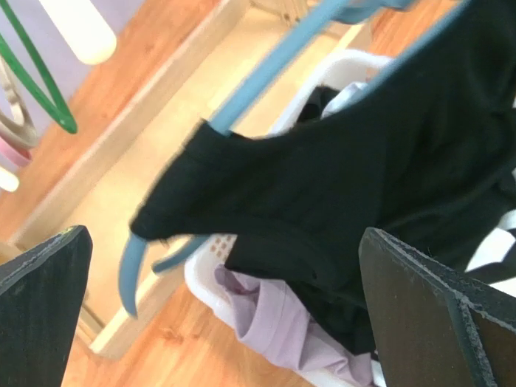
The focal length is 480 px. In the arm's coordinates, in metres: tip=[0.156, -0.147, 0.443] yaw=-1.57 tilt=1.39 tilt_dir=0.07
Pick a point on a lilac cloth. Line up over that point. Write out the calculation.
Lilac cloth: at (291, 327)
Where the gripper would land: (348, 374)
Offset right in the picture: about -0.043 m
Offset up in the picture: about 0.038 m
Picture right, in the arm's axes = (cos(yaw), sin(yaw)) = (cos(-1.57), sin(-1.57)) = (0.001, -1.000)
Picture up, in the arm's axes = (-sin(yaw), cos(yaw)) = (1.000, 0.001)
Move = offset right * picture right + offset up * picture up = -0.043 * (0.001, -1.000) + 0.038 * (1.000, 0.001) = (0.038, 0.043) m
New position = tip + move = (0.156, -0.147) + (0.038, 0.043) = (0.194, -0.104) m
Length of the move = sqrt(0.038^2 + 0.043^2) = 0.057 m
Lined up already (within 0.02 m)? 0.057 >= 0.02, so no
